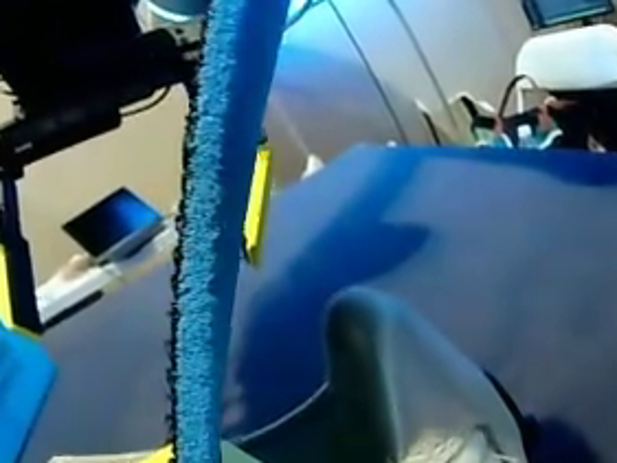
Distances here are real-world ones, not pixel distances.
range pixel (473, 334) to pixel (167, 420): 23 centimetres
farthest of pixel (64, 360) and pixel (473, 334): pixel (64, 360)
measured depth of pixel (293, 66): 205 centimetres
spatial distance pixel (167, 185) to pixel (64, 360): 172 centimetres
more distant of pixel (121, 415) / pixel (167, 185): pixel (167, 185)
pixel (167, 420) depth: 33 centimetres
